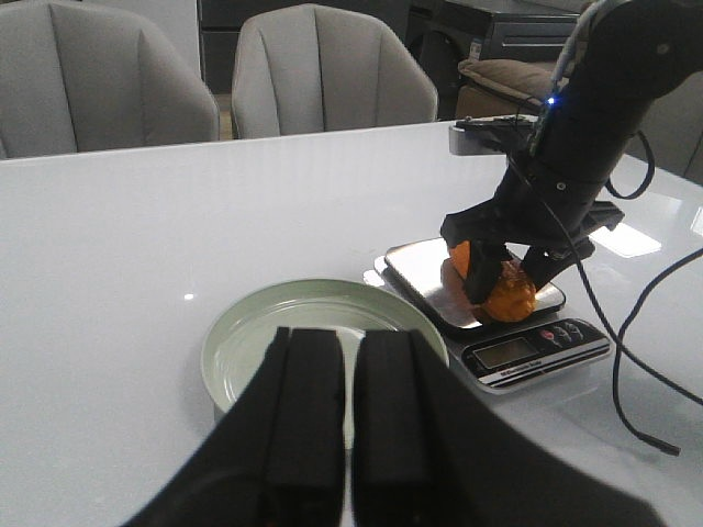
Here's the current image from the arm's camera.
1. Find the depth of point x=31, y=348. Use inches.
Around 17.7 inches
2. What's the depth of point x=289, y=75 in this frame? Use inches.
Around 47.0 inches
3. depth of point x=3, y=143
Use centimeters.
Around 95.7 centimeters
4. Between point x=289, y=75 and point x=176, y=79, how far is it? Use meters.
Around 0.260 meters
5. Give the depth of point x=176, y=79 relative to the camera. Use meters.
Around 1.033 meters
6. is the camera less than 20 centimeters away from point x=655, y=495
No
